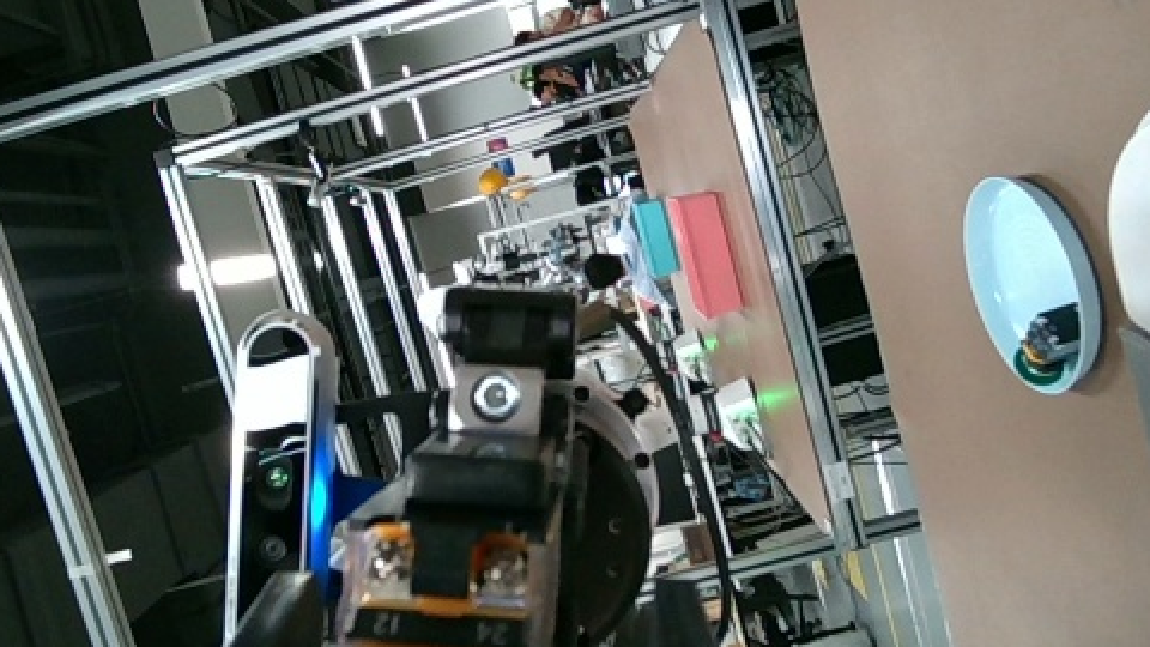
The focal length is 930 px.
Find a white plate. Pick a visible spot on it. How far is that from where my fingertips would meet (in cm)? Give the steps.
Where the fingertips would meet: at (488, 624), depth ≈ 16.4 cm
White plate: at (1026, 257), depth ≈ 73.9 cm
Forward = object depth − fingertip depth = 73.9 − 16.4 = 57.5 cm
Right of the fingertips ≈ 39.2 cm
Down from the fingertips ≈ -8.3 cm
Total distance = √(forward² + right² + down²) = √(57.5² + 39.2² + (-8.3)²) = 70.1 cm
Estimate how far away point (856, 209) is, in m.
1.219
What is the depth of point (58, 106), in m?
1.297
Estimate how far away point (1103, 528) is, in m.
0.762
